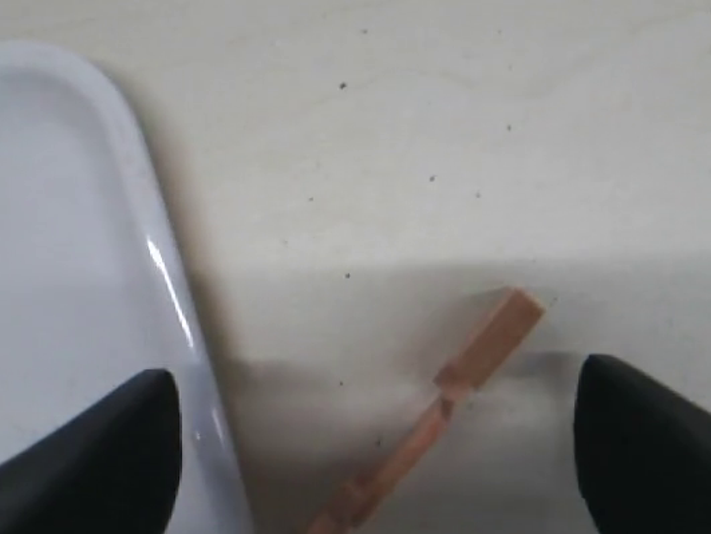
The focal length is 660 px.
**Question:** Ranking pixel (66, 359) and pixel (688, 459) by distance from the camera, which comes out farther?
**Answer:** Pixel (66, 359)

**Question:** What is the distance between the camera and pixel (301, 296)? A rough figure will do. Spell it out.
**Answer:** Fifteen centimetres

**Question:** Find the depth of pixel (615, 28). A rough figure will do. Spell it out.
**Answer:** Fourteen centimetres

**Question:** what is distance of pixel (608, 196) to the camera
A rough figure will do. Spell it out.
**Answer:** Thirteen centimetres

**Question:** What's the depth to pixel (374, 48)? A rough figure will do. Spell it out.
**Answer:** Fifteen centimetres

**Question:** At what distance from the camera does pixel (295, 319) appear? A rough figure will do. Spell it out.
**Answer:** Fifteen centimetres

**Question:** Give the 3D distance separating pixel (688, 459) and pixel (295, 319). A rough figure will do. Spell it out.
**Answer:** Eight centimetres

